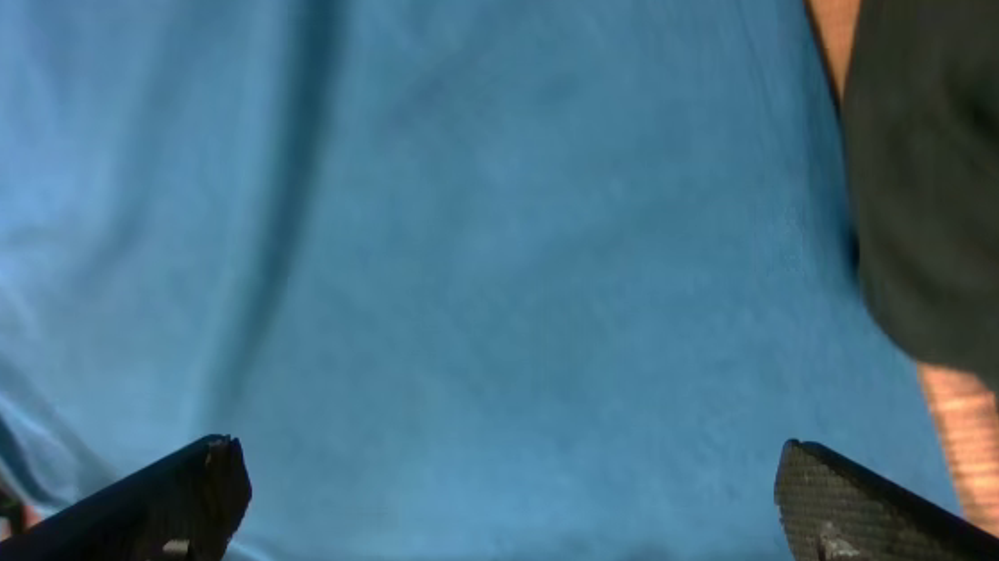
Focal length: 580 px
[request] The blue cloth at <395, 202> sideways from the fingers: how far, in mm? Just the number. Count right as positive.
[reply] -52
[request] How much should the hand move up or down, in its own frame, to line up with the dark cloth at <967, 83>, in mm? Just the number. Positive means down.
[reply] -51
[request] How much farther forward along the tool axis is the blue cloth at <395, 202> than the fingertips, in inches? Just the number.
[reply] 6.7
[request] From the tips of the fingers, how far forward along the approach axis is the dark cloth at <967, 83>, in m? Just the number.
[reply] 0.074
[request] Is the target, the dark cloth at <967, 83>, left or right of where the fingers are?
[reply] right
